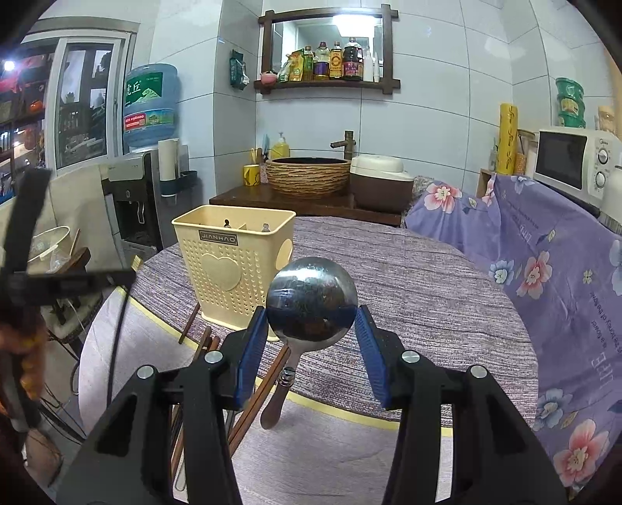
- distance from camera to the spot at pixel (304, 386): 23.2cm.
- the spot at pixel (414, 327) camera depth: 31.0cm.
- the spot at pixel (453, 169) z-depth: 105.7cm.
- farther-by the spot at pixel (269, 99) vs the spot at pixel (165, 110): 37.8cm.
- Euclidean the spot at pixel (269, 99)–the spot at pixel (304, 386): 135.9cm.
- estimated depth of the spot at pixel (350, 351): 27.9cm.
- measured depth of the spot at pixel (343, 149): 117.0cm.
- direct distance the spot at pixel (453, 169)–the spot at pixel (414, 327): 110.3cm.
